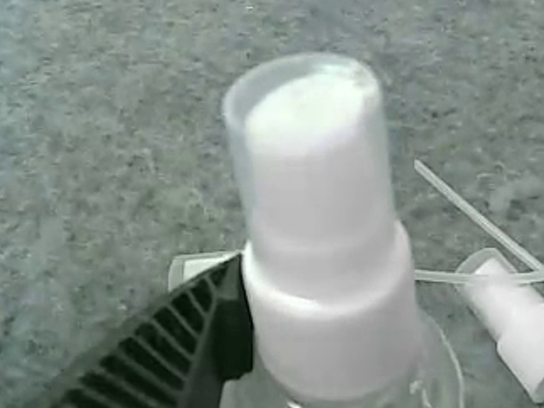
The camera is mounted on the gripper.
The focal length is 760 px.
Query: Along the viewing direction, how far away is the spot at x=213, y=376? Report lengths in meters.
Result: About 0.114 meters.
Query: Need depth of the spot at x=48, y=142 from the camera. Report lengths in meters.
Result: 0.289 meters, roughly.
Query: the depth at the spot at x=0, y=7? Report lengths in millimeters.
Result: The depth is 350 millimeters.
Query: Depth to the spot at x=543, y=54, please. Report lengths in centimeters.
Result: Estimated at 28.8 centimeters.
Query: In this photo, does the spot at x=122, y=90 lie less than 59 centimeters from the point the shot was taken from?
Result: Yes
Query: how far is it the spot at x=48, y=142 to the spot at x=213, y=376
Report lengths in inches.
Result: 7.7 inches
